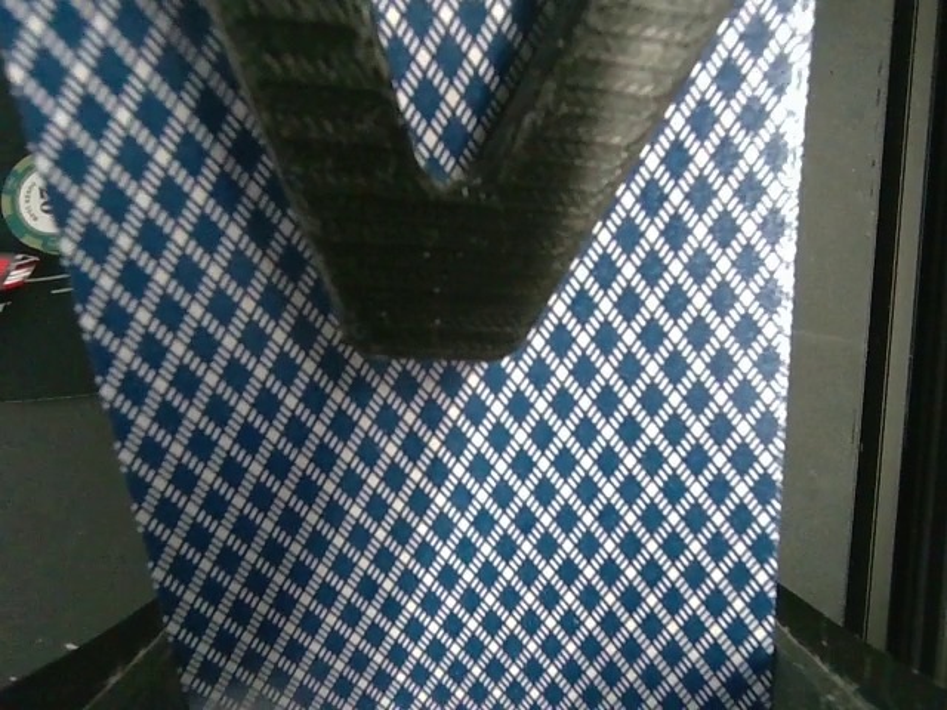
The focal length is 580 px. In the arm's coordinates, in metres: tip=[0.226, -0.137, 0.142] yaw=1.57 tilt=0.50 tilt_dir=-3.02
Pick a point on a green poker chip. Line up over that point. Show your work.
Green poker chip: pixel (27, 213)
Going straight down, the gripper lands at: (478, 559)
Error right in the picture ~ -0.187 m
Error up in the picture ~ 0.096 m
Picture right, in the arm's axes = (cos(yaw), sin(yaw)) = (cos(1.57), sin(1.57)) = (0.001, 1.000)
Picture up, in the arm's axes = (-sin(yaw), cos(yaw)) = (-1.000, 0.001)
Move = error right * picture right + error up * picture up = -0.187 * (0.001, 1.000) + 0.096 * (-1.000, 0.001) = (-0.096, -0.187) m
Goal = tip + move = (0.226, -0.137) + (-0.096, -0.187) = (0.130, -0.324) m
Distance to move = sqrt((-0.096)**2 + (-0.187)**2) = 0.210 m
Lined up before the move (within 0.02 m)? 0.210 >= 0.02, so no
